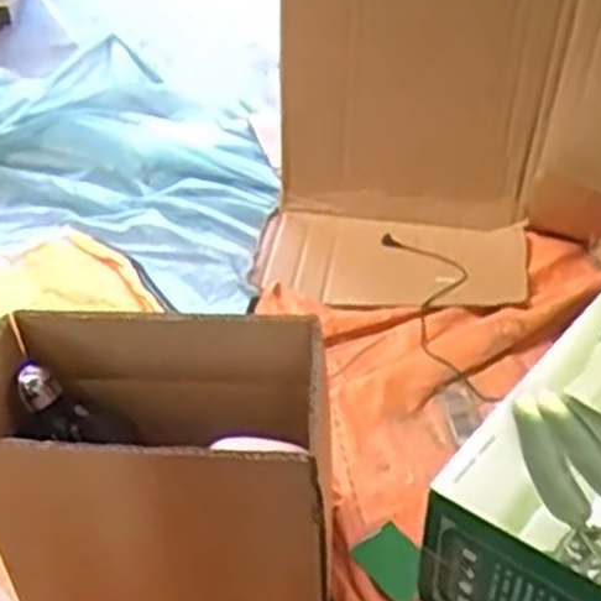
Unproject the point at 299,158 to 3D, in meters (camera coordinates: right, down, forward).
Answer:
(-0.001, -0.182, 1.272)

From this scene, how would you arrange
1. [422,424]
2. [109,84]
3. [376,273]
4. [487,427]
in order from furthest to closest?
[109,84]
[376,273]
[422,424]
[487,427]

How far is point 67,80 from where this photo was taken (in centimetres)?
147.9

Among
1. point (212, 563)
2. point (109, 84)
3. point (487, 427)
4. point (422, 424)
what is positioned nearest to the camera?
point (487, 427)

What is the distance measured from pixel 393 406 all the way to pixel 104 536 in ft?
1.331

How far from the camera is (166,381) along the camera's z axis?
821mm

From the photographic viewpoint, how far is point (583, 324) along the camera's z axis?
2.493ft

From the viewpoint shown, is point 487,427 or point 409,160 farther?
point 409,160

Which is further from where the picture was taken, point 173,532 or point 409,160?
point 409,160

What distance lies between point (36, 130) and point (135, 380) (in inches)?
30.73

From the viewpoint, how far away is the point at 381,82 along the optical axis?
1.207 metres

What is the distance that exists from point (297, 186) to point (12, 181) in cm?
45.6

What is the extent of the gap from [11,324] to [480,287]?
0.603 metres

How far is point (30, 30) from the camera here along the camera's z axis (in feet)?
5.709

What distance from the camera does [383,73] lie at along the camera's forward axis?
1199mm

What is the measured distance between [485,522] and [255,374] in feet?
0.879

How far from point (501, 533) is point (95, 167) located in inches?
39.50

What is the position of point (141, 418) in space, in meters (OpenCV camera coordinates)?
(-0.137, 0.102, 0.845)

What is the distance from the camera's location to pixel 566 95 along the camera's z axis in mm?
1167

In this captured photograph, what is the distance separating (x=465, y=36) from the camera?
3.789ft

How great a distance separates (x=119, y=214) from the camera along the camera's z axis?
1.364 meters

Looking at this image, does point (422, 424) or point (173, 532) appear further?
point (422, 424)

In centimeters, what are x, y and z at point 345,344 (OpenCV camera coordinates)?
(5.2, 5.1, 112.7)
